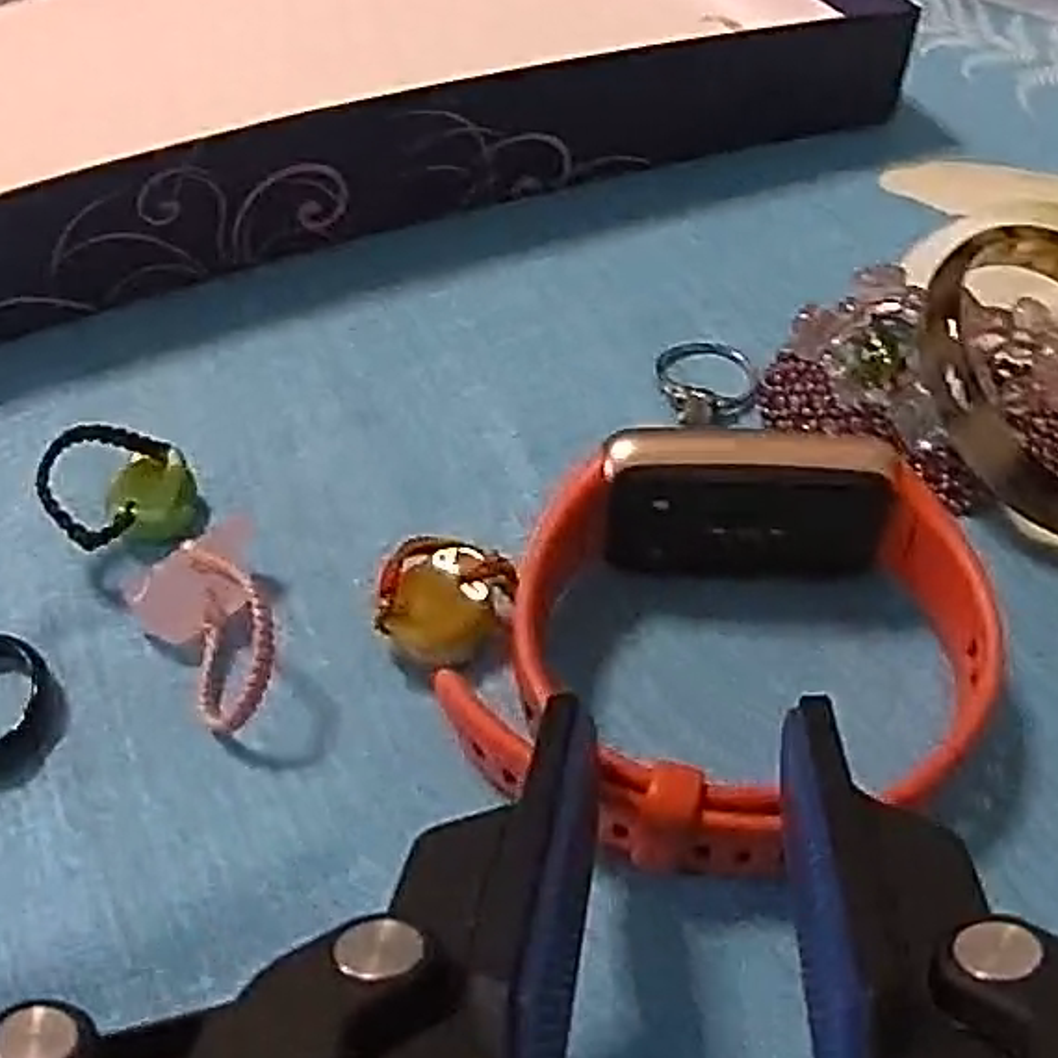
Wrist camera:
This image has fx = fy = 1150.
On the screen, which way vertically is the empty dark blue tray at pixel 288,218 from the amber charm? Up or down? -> Up
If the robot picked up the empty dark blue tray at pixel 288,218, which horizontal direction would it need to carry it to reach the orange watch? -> Right
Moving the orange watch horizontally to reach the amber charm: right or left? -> Left
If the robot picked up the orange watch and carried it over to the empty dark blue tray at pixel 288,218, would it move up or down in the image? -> Up
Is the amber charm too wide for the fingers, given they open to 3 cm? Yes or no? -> No
